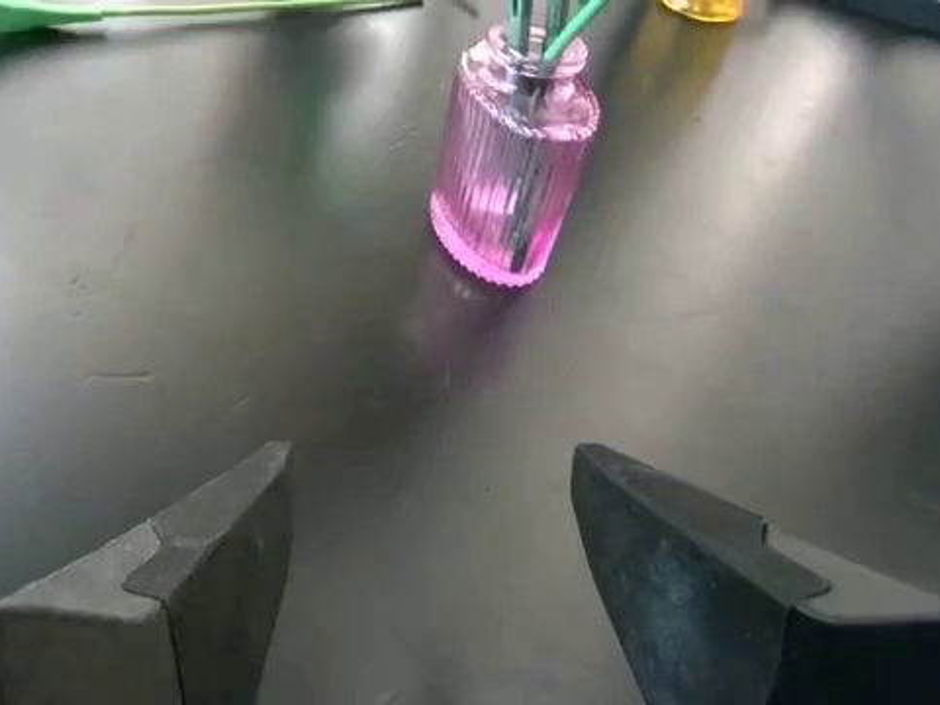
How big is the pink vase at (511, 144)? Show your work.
True span ≈ 7.6 cm
Edges: (470, 270), (540, 60)
Apparent span = sqrt((540 - 470)^2 + (270 - 60)^2) = 221 px
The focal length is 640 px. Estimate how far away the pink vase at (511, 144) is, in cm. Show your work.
Depth = focal length * true span / apparent span = 640 * 7.6 / 221 = 22.0 cm
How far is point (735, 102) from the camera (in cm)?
36.9
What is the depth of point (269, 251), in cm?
25.1
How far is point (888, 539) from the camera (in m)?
0.19
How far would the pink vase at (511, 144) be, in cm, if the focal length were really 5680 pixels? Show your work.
Depth = focal length * true span / apparent span = 5680 * 7.6 / 221 = 195.3 cm
